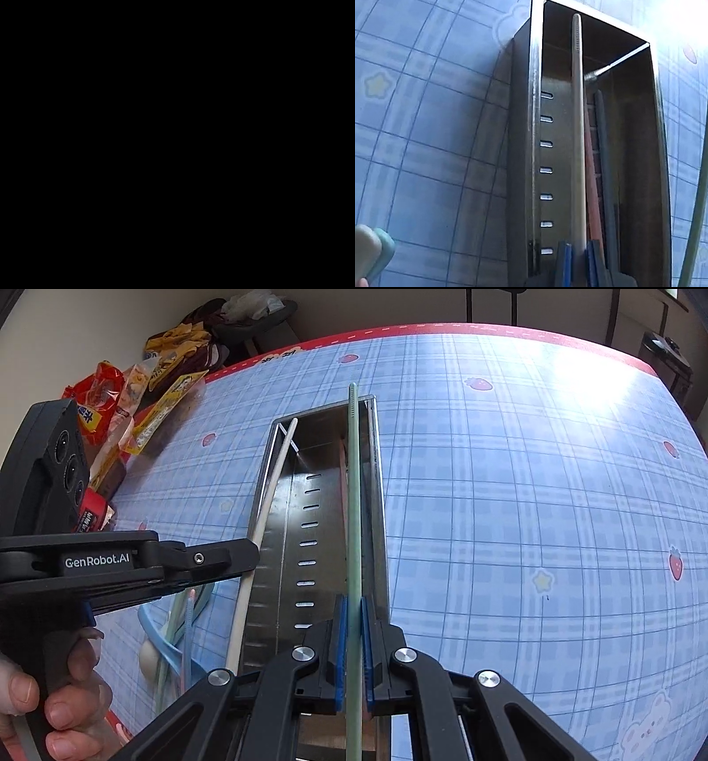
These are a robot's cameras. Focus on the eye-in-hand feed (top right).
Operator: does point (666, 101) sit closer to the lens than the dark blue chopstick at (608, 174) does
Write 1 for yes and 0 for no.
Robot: 0
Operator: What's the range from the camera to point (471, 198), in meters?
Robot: About 0.163 meters.
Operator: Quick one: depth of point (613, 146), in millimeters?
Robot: About 209 millimeters.
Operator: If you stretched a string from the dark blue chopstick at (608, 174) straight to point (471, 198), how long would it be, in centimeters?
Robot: About 9.3 centimeters.
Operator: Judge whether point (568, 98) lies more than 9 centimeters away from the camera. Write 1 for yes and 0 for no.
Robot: 1
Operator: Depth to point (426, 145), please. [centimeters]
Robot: About 15.8 centimeters.
